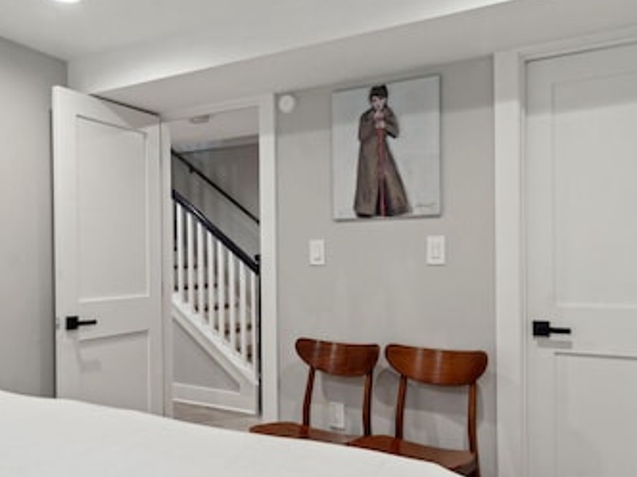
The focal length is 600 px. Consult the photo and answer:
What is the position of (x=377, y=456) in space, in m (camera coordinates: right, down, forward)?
(0.13, 0.51, 1.38)

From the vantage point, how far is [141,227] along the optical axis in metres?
3.31

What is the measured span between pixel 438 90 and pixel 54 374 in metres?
2.30

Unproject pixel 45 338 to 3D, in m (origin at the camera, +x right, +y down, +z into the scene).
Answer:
(-1.38, 0.50, 2.90)

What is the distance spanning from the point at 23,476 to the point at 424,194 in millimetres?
2055

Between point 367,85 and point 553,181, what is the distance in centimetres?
95

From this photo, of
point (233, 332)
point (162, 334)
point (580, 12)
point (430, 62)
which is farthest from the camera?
point (233, 332)

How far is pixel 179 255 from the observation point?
17.6ft

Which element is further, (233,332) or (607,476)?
(233,332)

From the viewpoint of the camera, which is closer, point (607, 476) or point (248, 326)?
point (607, 476)

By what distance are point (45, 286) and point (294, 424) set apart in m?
1.43

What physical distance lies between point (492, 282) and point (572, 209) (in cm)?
43

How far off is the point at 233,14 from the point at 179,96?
27.4 inches

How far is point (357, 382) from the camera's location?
115 inches

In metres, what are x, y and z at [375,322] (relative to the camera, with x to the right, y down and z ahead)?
(0.26, 0.41, 2.89)

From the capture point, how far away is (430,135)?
110 inches

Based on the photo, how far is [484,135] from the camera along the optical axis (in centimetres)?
271

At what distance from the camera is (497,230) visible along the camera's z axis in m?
2.63

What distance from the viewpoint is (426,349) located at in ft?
8.90

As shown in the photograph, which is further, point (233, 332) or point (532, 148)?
point (233, 332)

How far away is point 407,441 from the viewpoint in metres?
2.73

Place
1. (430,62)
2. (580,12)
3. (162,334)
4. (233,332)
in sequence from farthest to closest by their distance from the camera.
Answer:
(233,332)
(162,334)
(430,62)
(580,12)

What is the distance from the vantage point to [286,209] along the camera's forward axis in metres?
3.12
